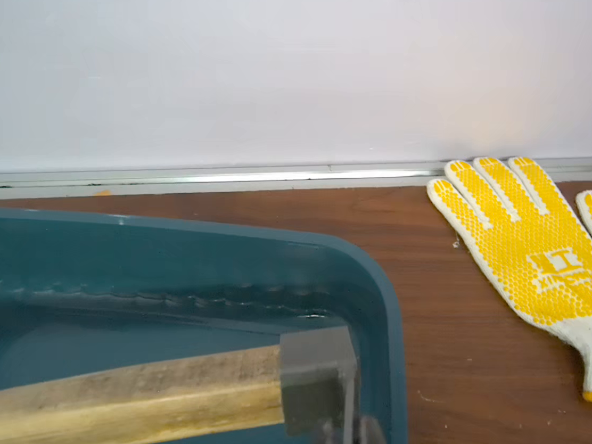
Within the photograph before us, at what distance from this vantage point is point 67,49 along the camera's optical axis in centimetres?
28.3

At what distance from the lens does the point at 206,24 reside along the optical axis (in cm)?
25.9

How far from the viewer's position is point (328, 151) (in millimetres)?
333

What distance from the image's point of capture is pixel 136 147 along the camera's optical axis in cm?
34.6

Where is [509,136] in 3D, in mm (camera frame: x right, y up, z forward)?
(192, 71, 305)

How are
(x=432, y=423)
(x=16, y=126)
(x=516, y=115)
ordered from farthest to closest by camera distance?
(x=16, y=126), (x=516, y=115), (x=432, y=423)

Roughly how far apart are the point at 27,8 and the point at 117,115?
80 mm

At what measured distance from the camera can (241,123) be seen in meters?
0.317

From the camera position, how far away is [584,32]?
9.37 inches

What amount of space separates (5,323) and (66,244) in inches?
3.29

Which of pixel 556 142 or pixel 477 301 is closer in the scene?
pixel 477 301

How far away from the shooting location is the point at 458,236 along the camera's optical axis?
0.283 meters

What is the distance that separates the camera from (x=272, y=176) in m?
0.348

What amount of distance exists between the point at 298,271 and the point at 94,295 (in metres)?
0.164

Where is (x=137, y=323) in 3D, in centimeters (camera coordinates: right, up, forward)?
(-11.2, -6.9, 26.9)

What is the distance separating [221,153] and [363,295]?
7.87 inches

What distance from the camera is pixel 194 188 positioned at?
354mm

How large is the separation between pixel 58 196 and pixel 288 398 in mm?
339

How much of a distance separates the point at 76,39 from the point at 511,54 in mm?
312

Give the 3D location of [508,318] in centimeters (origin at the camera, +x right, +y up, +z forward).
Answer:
(15.2, -6.4, 23.7)

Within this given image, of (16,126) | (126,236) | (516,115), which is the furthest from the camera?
(16,126)

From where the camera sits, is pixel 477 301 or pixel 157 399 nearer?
pixel 157 399

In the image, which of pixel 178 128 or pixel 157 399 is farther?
pixel 178 128
